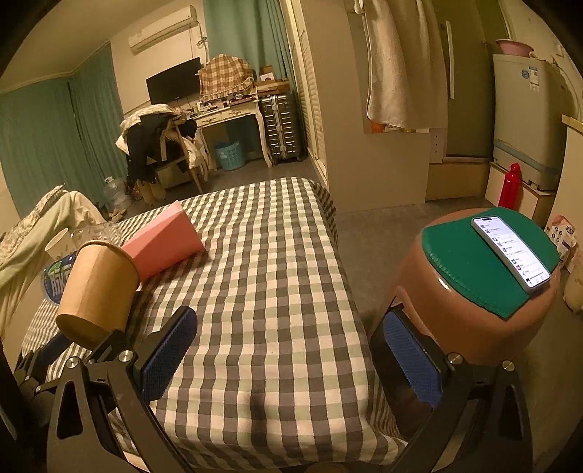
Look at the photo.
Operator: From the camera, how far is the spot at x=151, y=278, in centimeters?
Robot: 23.6 centimeters
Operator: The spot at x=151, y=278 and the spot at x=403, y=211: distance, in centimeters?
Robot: 125.8 centimeters
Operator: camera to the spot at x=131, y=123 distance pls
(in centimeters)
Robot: 110.4 centimeters
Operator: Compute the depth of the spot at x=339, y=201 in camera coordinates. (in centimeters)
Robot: 118.3 centimeters
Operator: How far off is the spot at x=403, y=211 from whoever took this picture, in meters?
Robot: 1.170 meters
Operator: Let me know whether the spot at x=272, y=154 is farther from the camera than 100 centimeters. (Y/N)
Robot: Y
